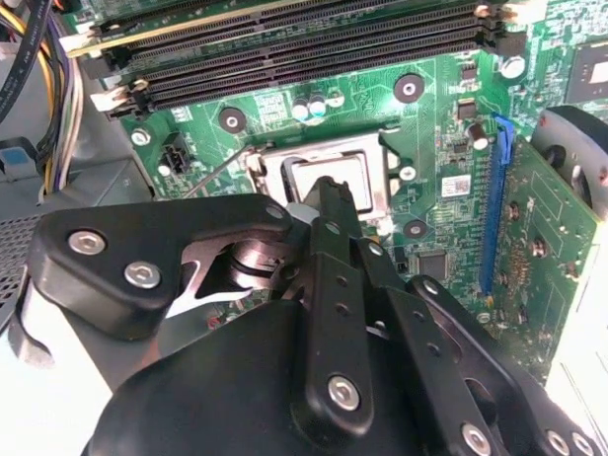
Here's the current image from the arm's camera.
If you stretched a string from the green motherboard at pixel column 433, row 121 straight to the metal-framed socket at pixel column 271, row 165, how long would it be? Around 7.2 cm.
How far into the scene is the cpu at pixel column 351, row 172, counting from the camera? Estimated at 17.7 cm.
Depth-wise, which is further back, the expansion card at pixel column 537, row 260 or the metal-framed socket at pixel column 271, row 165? The metal-framed socket is the farther one.
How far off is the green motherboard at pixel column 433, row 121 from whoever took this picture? The depth is 16.6 cm.
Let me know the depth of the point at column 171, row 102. 16.0 cm or so.
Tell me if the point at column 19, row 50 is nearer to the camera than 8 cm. no
